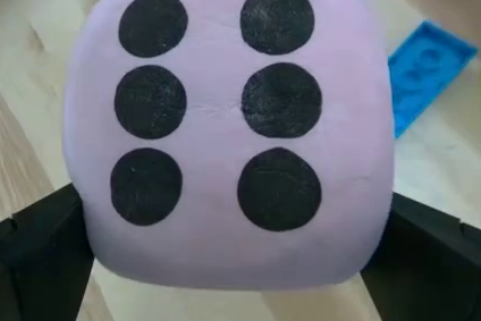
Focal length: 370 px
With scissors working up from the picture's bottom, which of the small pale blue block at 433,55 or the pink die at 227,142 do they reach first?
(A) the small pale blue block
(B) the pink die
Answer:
(B) the pink die
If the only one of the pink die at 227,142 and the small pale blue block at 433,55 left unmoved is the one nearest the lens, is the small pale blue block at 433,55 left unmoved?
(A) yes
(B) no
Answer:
(B) no
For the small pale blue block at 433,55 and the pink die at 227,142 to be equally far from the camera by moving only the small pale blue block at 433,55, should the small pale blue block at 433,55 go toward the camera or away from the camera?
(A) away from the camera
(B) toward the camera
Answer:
(B) toward the camera
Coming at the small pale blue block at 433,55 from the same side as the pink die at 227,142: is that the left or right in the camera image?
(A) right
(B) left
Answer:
(B) left
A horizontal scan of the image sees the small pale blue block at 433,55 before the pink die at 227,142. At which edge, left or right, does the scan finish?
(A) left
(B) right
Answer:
(A) left
